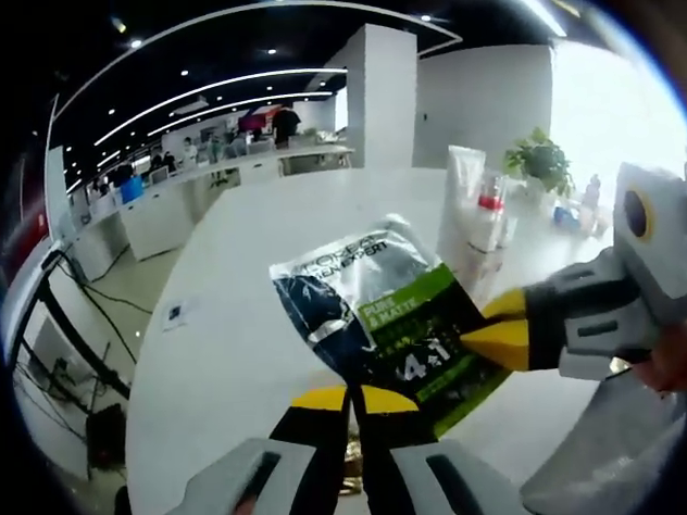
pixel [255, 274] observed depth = 35 cm.
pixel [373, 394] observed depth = 9 cm.
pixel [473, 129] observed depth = 217 cm.
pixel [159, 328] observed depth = 24 cm.
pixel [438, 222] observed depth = 50 cm.
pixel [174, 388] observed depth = 17 cm.
